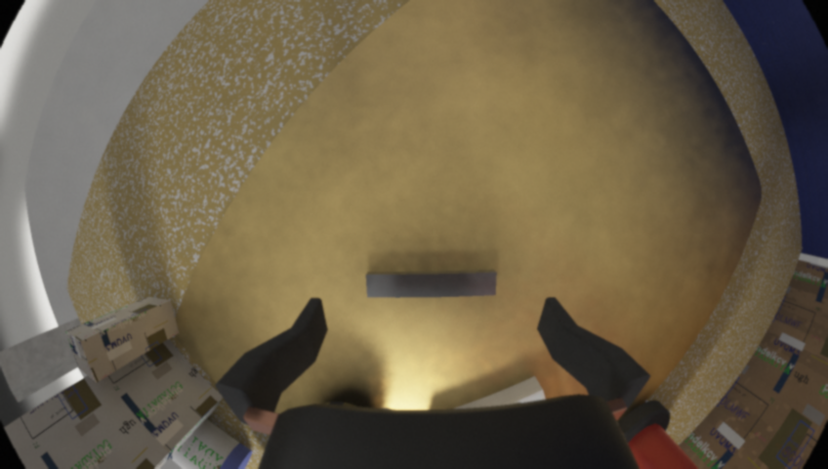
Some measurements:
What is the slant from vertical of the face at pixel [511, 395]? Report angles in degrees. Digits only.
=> 0
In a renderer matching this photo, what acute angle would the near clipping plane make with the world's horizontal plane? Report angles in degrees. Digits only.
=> 7
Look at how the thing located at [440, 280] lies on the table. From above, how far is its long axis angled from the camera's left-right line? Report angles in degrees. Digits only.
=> 1
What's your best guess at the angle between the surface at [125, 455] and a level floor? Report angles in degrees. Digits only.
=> 90
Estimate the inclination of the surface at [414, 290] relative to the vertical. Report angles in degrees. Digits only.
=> 90
